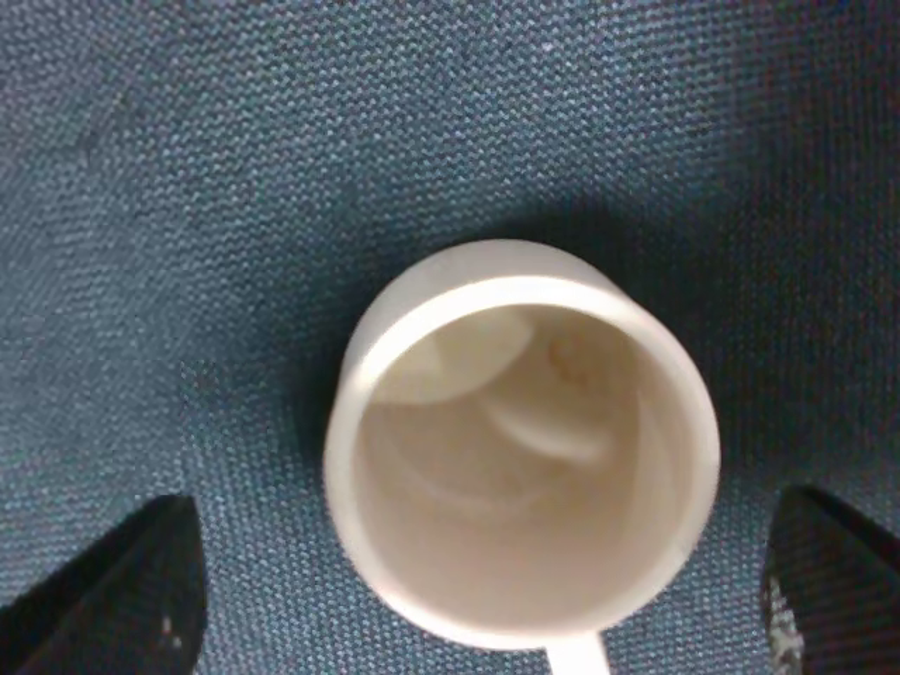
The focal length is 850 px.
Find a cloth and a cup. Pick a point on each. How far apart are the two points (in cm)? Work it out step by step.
Cloth: pixel (222, 169), depth ≈ 14.4 cm
Cup: pixel (523, 439), depth ≈ 15.8 cm
Offset in the image plane ≈ 7.0 cm
Depth offset = 15.8 − 14.4 = 1.4 cm
Straight-line distance = √(offset in the image plane² + depth offset²) = √(7.0² + 1.4²) = 7.1 cm
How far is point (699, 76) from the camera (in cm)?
14.5
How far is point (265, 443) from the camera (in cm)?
15.7
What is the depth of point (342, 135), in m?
0.144
